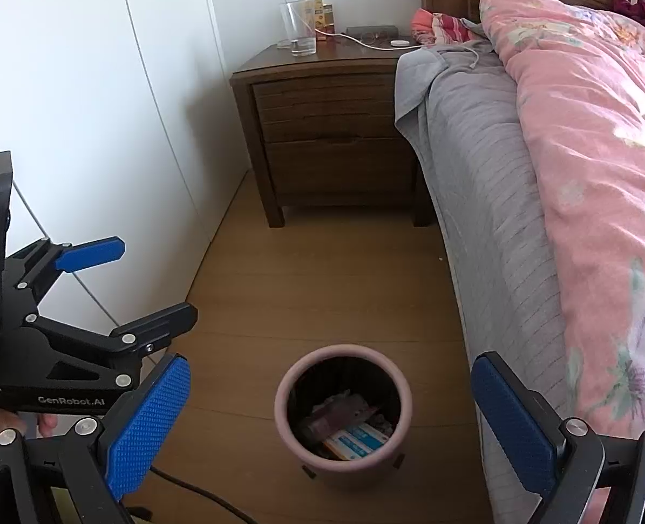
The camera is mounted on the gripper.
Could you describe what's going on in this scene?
This is a bedroom corner with a dark wooden nightstand standing between white panels and a bed with grey and pink floral bedding. A round pink-rimmed bin with some rubbish in it sits on the wooden floor. Black gripper arms with blue pads reach in from both sides.
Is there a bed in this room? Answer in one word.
Yes
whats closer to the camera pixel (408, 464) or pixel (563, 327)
Pixel (563, 327).
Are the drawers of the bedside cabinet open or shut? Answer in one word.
Shut
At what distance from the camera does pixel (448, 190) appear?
0.519 metres.
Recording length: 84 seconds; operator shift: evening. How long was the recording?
The recording was 84 seconds long.
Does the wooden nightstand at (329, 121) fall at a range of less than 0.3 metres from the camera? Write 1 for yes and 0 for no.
0
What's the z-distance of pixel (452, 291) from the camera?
0.783 metres.
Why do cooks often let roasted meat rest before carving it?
Resting helps the meat hold on to its juices when it is cut.
